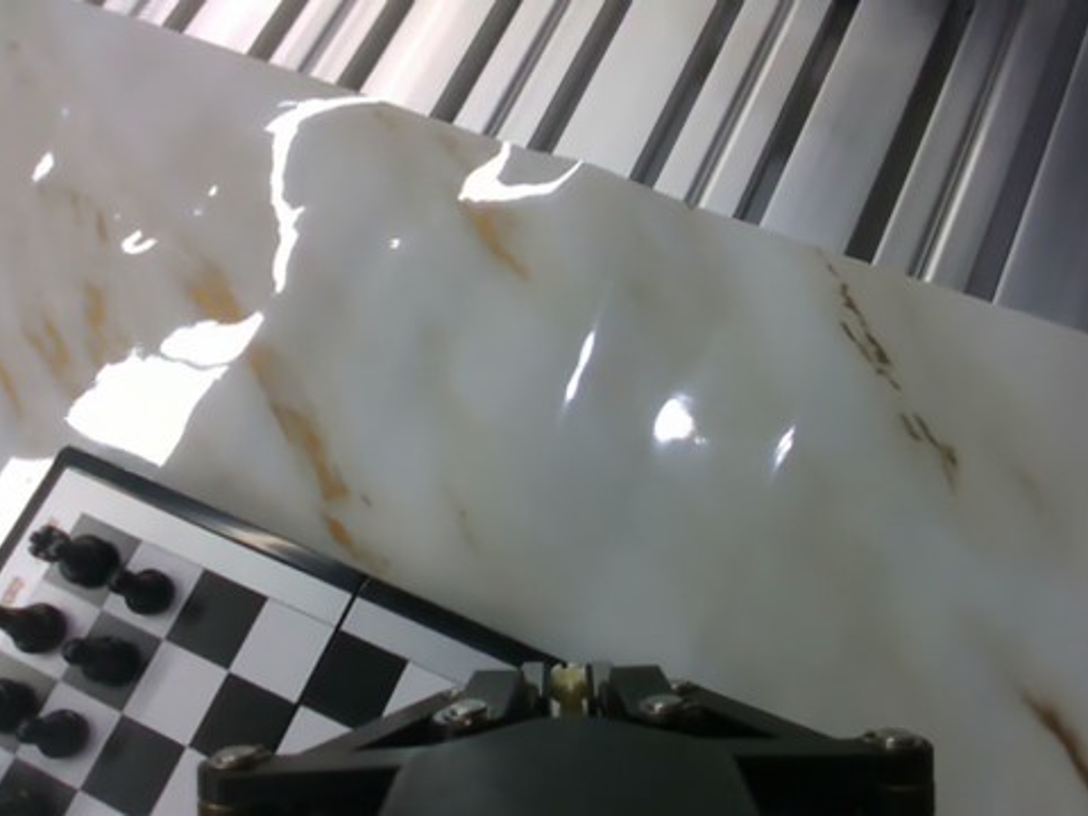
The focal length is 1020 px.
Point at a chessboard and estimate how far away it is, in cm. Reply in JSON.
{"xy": [277, 649], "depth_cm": 29.2}
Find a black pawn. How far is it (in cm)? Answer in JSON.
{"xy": [107, 656], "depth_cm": 28.8}
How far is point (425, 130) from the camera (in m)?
0.374
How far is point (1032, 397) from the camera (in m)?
0.317
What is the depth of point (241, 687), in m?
0.289
